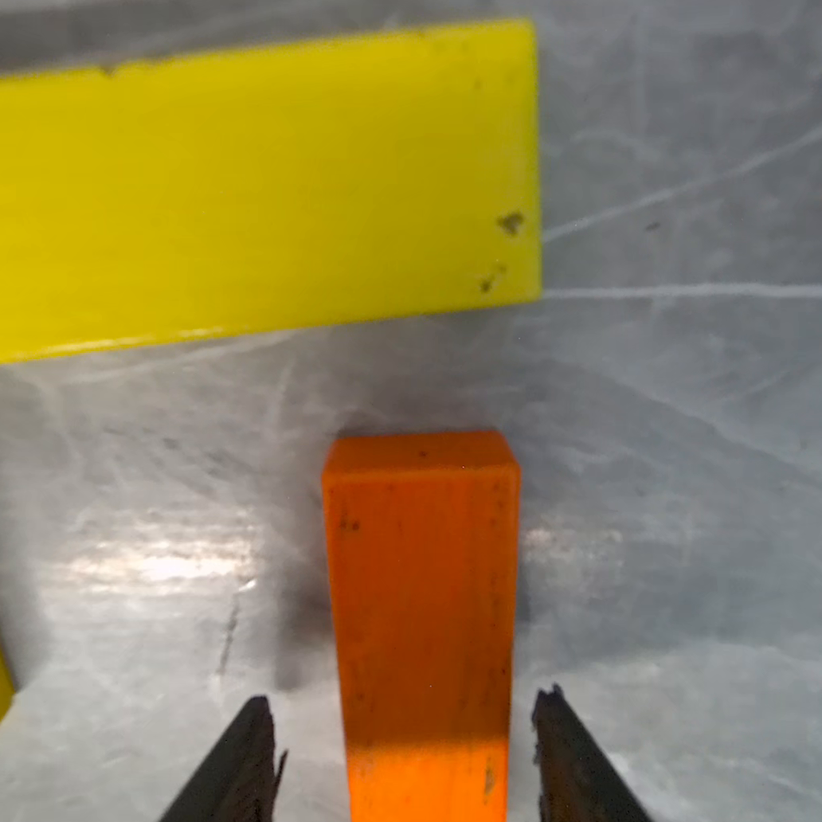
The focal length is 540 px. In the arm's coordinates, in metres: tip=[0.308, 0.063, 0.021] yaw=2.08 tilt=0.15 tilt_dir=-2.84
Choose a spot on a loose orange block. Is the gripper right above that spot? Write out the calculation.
Loose orange block: at (420, 600)
Spot straight below the gripper: (410, 728)
Gap right in the picture ≈ 0.001 m
Gap up in the picture ≈ 0.028 m
Picture right, in the arm's axes = (cos(yaw), sin(yaw)) = (cos(2.08), sin(2.08)) = (-0.487, 0.873)
Picture up, in the arm's axes = (-sin(yaw), cos(yaw)) = (-0.873, -0.487)
Move = gap right × picture right + gap up × picture up = 0.001 × (-0.487, 0.873) + 0.028 × (-0.873, -0.487) = (-0.025, -0.013) m
Goal = tip + move = (0.308, 0.063) + (-0.025, -0.013) = (0.283, 0.050) m
Distance to move = √((-0.025)² + (-0.013)²) = 0.028 m
Lined up (within 0.02 m)? 0.028 ≥ 0.02, so no
